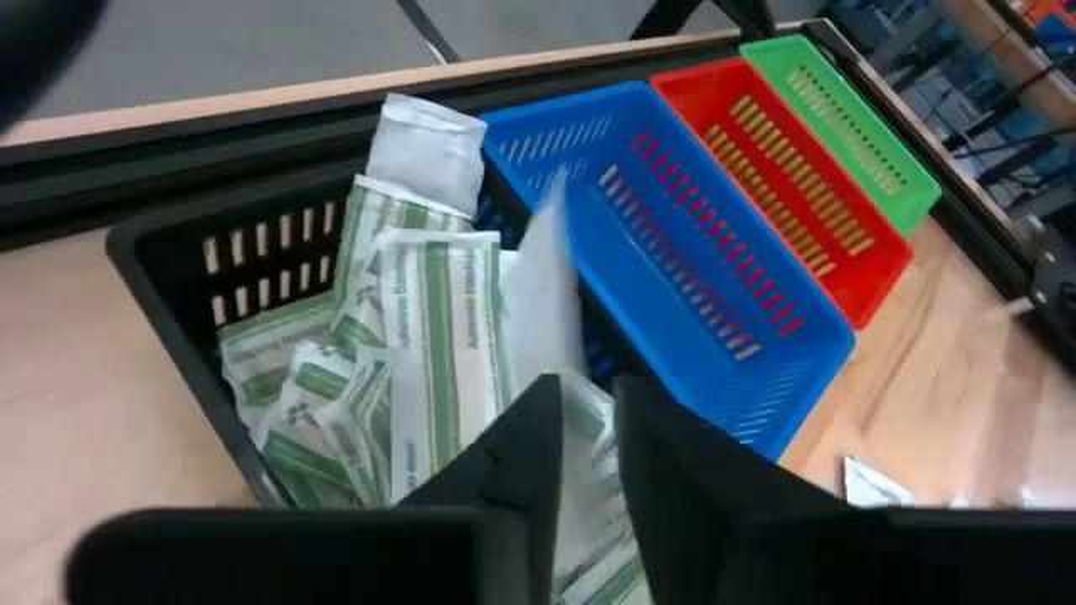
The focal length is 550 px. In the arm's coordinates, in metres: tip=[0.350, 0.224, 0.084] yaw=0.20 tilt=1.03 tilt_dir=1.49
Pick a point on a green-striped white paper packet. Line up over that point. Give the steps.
Green-striped white paper packet: pixel (449, 385)
Going straight down, the gripper lands at: (455, 516)
Gap right in the picture ≈ -0.020 m
Gap up in the picture ≈ 0.018 m
Picture right, in the arm's axes = (cos(yaw), sin(yaw)) = (cos(0.20), sin(0.20)) = (0.980, 0.199)
Picture up, in the arm's axes = (-sin(yaw), cos(yaw)) = (-0.199, 0.980)
Move = gap right * picture right + gap up * picture up = -0.020 * (0.980, 0.199) + 0.018 * (-0.199, 0.980) = (-0.023, 0.014) m
New position = tip + move = (0.350, 0.224) + (-0.023, 0.014) = (0.327, 0.238) m
Distance to move = sqrt((-0.023)^2 + 0.014^2) = 0.027 m
Lined up to begin with (within 0.02 m)? 0.027 >= 0.02, so no
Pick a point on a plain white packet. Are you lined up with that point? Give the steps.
Plain white packet: pixel (427, 136)
Going straight down, the gripper lands at: (455, 516)
Gap right in the picture ≈ -0.040 m
Gap up in the picture ≈ 0.090 m
Picture right, in the arm's axes = (cos(yaw), sin(yaw)) = (cos(0.20), sin(0.20)) = (0.980, 0.199)
Picture up, in the arm's axes = (-sin(yaw), cos(yaw)) = (-0.199, 0.980)
Move = gap right * picture right + gap up * picture up = -0.040 * (0.980, 0.199) + 0.090 * (-0.199, 0.980) = (-0.057, 0.080) m
New position = tip + move = (0.350, 0.224) + (-0.057, 0.080) = (0.293, 0.304) m
Distance to move = sqrt((-0.057)^2 + 0.080^2) = 0.098 m
Lined up (within 0.02 m)? 0.098 >= 0.02, so no
